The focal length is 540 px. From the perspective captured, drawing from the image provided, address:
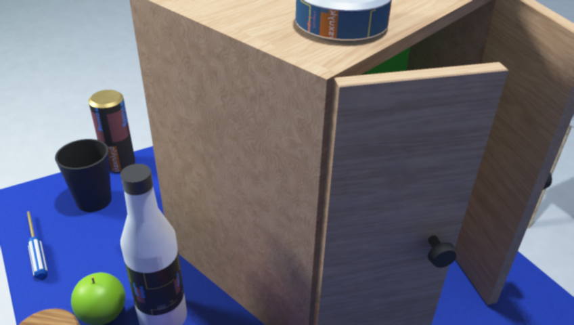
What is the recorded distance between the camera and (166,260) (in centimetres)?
59.0

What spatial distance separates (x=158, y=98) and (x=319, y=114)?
0.245 meters

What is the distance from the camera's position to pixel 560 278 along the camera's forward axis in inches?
66.30

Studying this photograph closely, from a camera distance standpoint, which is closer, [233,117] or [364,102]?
[364,102]

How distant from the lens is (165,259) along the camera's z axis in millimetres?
589

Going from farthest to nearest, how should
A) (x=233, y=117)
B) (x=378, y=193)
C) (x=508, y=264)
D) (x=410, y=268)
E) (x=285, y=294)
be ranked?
(x=508, y=264) > (x=285, y=294) > (x=410, y=268) > (x=233, y=117) > (x=378, y=193)

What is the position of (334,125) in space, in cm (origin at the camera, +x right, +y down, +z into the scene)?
(3.8, -2.9, 43.0)

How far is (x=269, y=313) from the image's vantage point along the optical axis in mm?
653

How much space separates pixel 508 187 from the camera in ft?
2.044

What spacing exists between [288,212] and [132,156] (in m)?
0.466

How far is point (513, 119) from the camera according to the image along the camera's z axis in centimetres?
59.6

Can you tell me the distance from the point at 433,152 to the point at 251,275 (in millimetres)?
281

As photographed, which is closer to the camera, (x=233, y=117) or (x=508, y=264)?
(x=233, y=117)

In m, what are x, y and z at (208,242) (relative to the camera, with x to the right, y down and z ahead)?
(-0.100, 0.102, 0.682)

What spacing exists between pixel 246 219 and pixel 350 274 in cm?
12.9

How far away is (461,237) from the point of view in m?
0.740

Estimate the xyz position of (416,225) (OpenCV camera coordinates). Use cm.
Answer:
(12.6, 6.1, 52.2)

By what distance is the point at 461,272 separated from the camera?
749 mm

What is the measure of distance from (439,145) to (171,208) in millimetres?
386

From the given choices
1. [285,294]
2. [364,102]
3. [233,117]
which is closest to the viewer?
[364,102]

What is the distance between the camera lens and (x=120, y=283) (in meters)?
0.668

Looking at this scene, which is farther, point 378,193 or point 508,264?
point 508,264

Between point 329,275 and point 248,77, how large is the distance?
21.2 centimetres
